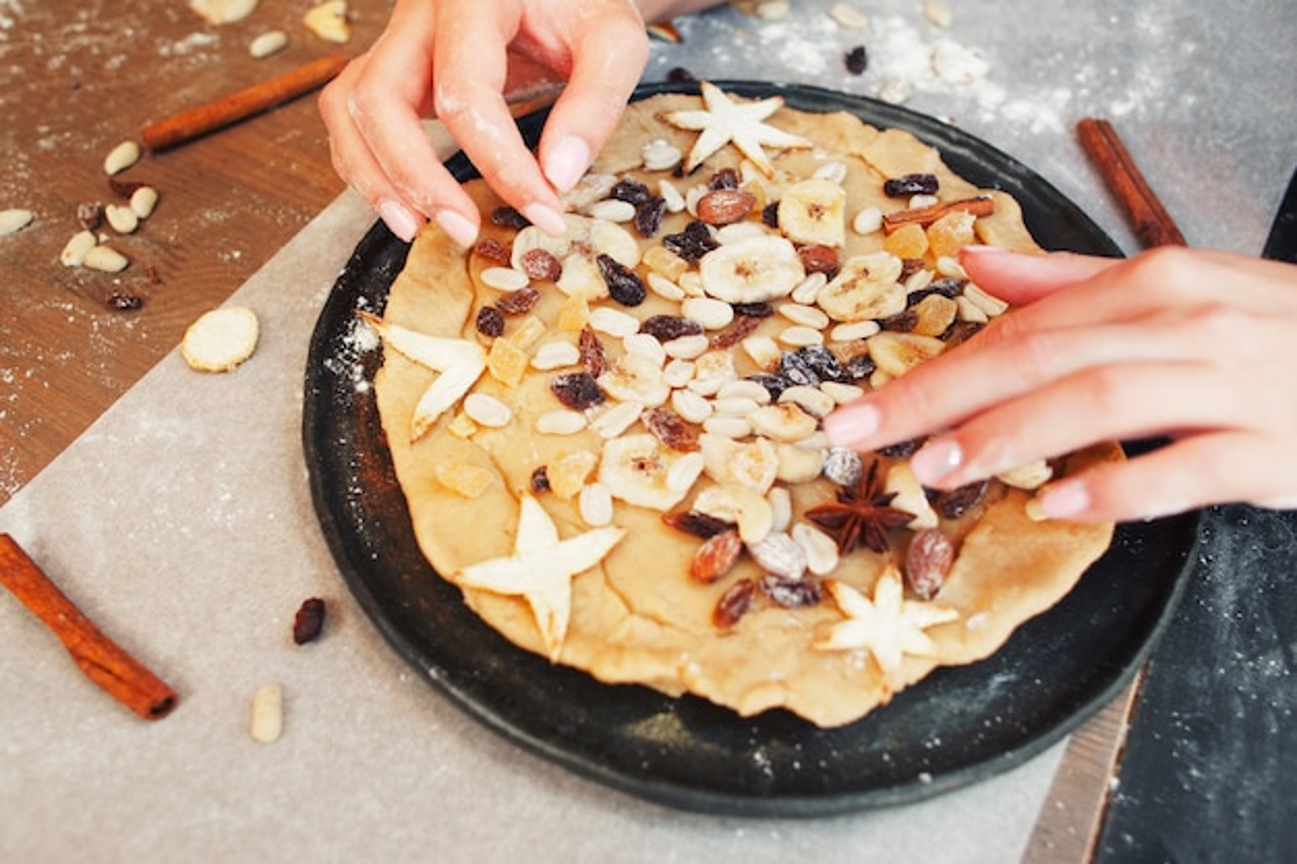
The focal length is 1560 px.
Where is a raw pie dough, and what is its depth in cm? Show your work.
Position in the image: (655, 556)
Edge pixels: (388, 301), (1010, 630)
Size in the image = sqrt((1010 - 388)**2 + (630 - 301)**2) = 704 px
Actual size ~ 20.8 cm
Distance from the camera = focal length * actual size / size in the image = 1560 * 20.8 / 704 = 46.1 cm
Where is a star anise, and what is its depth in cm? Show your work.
Position in the image: (860, 514)
Edge pixels: (815, 523), (910, 512)
Size in the image = sqrt((910 - 815)**2 + (523 - 512)**2) = 96 px
Actual size ~ 2.9 cm
Distance from the camera = focal length * actual size / size in the image = 1560 * 2.9 / 96 = 47.1 cm
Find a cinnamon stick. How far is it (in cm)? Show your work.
Position in the image: (241, 104)
Edge pixels: (143, 141), (347, 61)
Size in the image = sqrt((347 - 143)**2 + (141 - 61)**2) = 219 px
Actual size ~ 9.0 cm
Distance from the camera = focal length * actual size / size in the image = 1560 * 9.0 / 219 = 64.1 cm
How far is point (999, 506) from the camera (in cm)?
47.7
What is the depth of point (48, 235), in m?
0.599
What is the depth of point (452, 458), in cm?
48.1
